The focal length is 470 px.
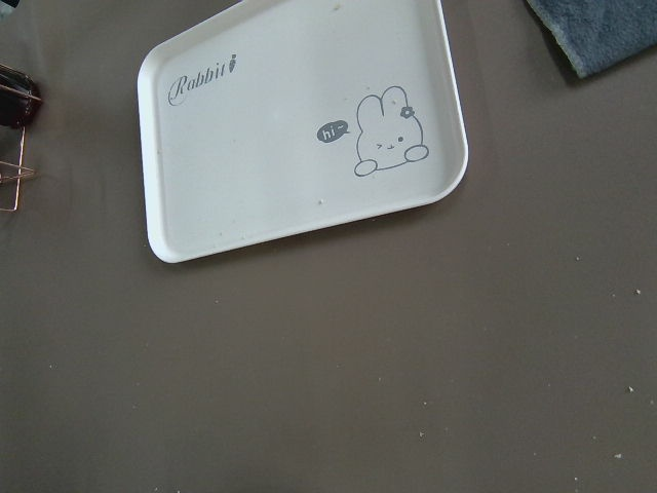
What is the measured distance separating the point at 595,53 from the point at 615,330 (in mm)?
171

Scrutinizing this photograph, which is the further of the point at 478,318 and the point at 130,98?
the point at 130,98

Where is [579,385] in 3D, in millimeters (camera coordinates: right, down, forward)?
(155, 87, 294)

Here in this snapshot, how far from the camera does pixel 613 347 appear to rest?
287 millimetres

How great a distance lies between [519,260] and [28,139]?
23.24 inches

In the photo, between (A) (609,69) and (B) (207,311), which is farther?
(B) (207,311)

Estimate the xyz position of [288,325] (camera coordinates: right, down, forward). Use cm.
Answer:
(-3.4, 6.7, 39.4)

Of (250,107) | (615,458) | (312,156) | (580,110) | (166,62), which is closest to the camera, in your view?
(615,458)

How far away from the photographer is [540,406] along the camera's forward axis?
0.994 feet

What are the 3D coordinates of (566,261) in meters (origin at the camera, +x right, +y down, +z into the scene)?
(0.151, 0.010, 0.303)

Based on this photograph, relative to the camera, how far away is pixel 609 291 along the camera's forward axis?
0.953 ft

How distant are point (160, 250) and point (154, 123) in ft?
0.43

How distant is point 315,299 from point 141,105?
277 mm

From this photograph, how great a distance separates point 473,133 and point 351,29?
0.14m

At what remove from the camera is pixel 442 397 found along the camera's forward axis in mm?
332

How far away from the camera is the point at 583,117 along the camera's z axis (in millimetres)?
305

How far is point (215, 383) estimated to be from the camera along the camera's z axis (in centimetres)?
42.5

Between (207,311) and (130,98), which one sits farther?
(130,98)

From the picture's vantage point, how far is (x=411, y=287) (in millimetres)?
349

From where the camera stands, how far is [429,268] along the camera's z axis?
0.34m

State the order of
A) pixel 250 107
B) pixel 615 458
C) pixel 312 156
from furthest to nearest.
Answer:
pixel 250 107
pixel 312 156
pixel 615 458

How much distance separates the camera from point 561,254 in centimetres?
30.5

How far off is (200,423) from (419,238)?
0.850ft
